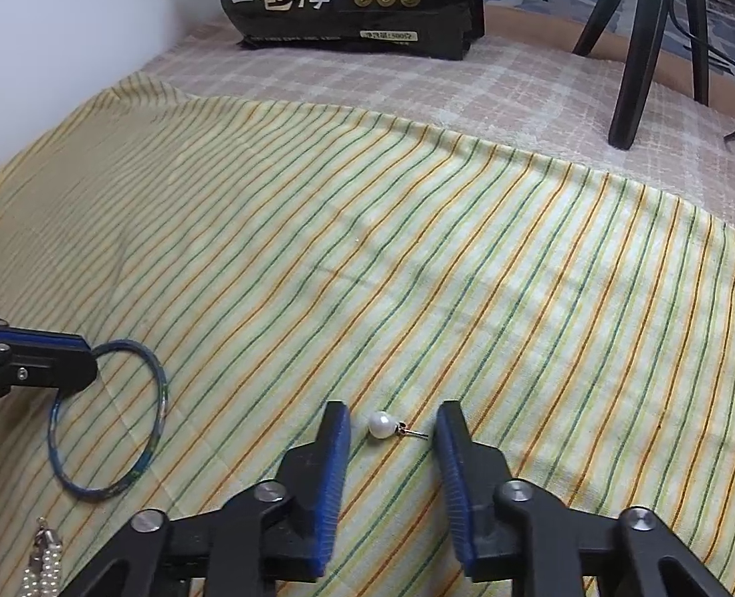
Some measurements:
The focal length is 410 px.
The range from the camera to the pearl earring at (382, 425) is 0.121 m.
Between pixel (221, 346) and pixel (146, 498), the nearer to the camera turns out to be pixel (146, 498).
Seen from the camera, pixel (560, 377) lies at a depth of 0.121 m.
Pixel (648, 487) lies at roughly 0.095 m from the camera.
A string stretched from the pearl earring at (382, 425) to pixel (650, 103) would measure 0.274 m.
